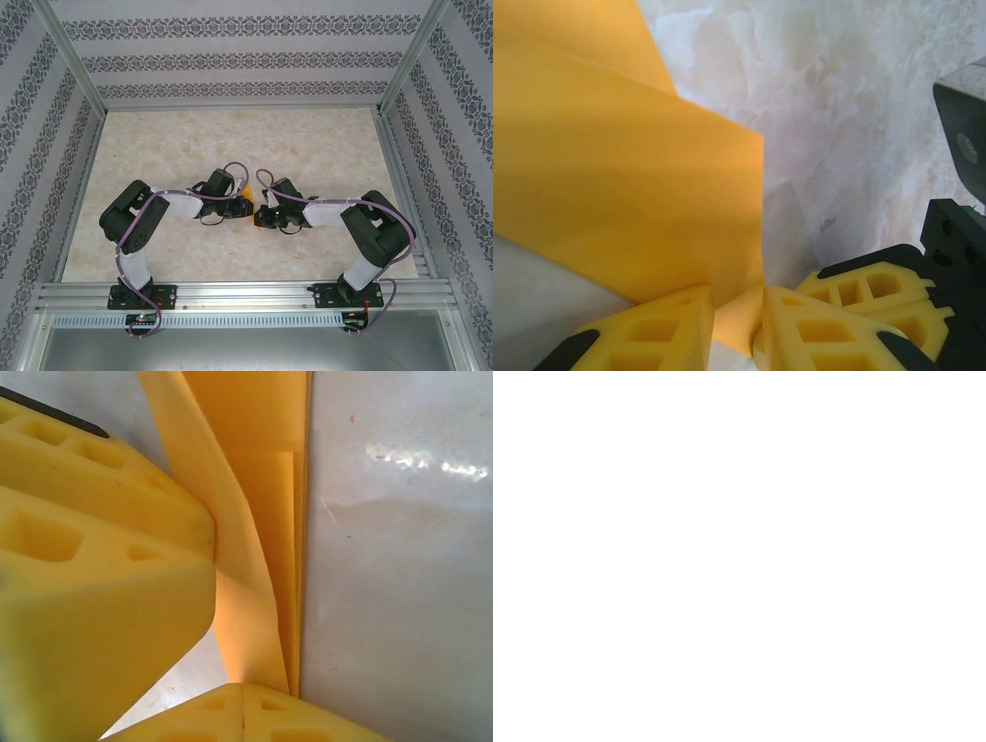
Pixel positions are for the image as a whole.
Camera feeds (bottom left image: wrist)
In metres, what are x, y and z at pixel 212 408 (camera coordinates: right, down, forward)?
(-0.007, -0.031, 0.085)

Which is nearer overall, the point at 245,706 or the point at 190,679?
the point at 245,706

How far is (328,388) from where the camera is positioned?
0.236ft

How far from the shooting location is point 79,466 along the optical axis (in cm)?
7.2

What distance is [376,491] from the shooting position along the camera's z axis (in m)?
0.070

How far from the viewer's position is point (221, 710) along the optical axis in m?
0.078

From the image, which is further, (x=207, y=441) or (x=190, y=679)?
(x=190, y=679)

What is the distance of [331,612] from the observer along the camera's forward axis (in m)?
0.078

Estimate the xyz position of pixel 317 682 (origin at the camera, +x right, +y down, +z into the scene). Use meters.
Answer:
(0.015, 0.026, 0.083)

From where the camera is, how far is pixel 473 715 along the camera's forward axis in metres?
0.065

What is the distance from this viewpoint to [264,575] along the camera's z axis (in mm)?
82

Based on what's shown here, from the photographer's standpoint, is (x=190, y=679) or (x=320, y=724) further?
(x=190, y=679)

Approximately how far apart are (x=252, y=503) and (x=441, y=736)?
5.5 cm

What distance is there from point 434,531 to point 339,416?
0.026 metres

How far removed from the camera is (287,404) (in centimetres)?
7.6

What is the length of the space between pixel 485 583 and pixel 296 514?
3.4 centimetres

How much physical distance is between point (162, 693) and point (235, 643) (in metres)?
0.038
